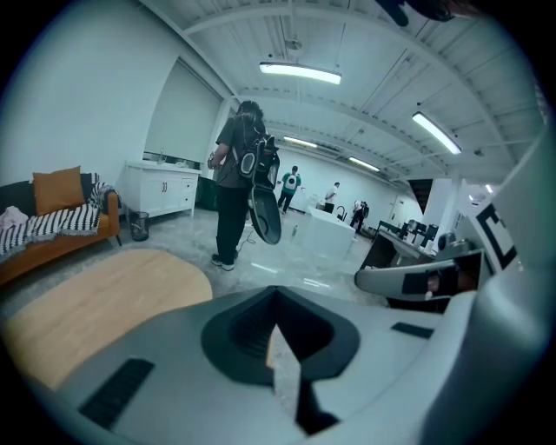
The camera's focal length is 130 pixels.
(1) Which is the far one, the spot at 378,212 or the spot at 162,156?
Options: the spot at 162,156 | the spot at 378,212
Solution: the spot at 378,212
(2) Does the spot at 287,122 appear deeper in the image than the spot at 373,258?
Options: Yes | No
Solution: Yes
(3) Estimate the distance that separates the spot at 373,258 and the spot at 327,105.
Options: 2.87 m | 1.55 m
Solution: 2.87 m
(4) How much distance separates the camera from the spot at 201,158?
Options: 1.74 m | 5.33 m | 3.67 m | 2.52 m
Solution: 2.52 m
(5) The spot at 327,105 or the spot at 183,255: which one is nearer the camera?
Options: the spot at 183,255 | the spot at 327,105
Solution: the spot at 183,255
